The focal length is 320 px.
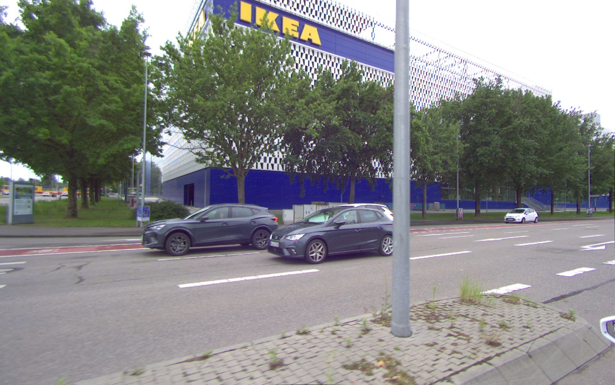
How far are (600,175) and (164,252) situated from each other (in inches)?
2711

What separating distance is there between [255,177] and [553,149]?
37.7 m

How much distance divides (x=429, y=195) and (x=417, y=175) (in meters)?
17.4

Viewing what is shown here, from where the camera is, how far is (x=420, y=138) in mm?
26377

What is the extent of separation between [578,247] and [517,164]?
2841 centimetres

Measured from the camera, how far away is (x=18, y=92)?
18.2m

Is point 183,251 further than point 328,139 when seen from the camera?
No

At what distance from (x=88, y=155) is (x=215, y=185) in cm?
1648

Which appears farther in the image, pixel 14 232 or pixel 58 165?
pixel 58 165

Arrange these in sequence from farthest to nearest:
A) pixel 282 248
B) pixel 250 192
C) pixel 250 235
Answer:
pixel 250 192 > pixel 250 235 > pixel 282 248

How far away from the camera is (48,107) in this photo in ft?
60.6

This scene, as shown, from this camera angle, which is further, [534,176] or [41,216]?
[534,176]

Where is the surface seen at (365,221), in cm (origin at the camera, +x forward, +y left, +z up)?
(903, -159, -73)

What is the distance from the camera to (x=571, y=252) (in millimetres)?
9162

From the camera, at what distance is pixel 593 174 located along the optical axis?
51497 mm

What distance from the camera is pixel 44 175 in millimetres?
41637

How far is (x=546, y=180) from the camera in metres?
44.2

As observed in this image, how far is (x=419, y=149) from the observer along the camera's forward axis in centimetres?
2719

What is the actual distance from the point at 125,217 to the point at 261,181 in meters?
18.9

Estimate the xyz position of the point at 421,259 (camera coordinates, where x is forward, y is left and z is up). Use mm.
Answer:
(8235, -2899, -1623)

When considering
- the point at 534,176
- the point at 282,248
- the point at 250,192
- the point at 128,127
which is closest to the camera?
the point at 282,248

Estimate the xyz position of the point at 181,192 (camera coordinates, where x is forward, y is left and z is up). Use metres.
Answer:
(49.44, 20.09, 0.39)

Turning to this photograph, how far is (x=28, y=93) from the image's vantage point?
17.4 meters
